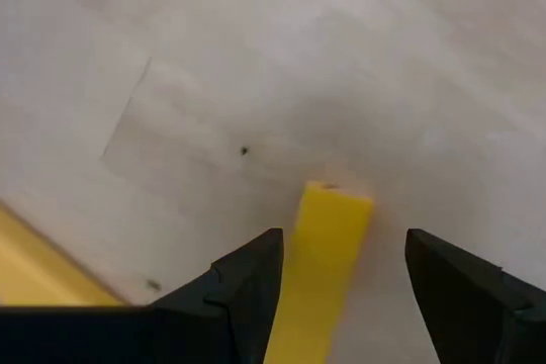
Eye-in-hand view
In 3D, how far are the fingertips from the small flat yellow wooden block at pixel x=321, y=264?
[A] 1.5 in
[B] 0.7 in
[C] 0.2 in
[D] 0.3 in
B
